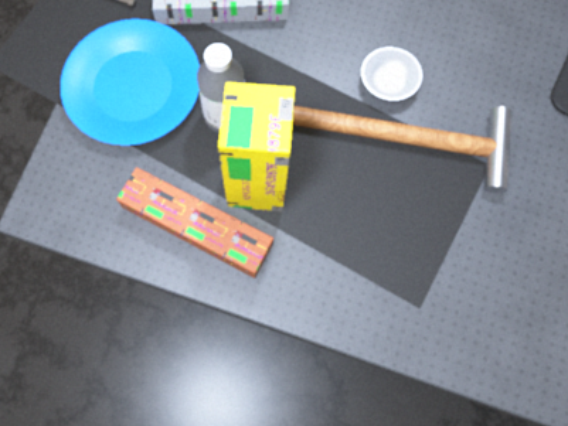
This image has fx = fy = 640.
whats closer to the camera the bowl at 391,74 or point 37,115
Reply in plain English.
The bowl at 391,74 sits closer.
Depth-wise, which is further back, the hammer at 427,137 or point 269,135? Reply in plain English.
The hammer at 427,137 is deeper.
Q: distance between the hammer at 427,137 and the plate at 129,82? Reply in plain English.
I'd say 40.9 cm.
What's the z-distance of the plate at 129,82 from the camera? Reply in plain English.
Roughly 86.6 cm.
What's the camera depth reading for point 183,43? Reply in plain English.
Point 183,43 sits about 86.9 cm away.
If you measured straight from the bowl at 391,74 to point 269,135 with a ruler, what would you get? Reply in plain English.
I'd say 32.3 cm.
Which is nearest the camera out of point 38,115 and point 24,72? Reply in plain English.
point 24,72
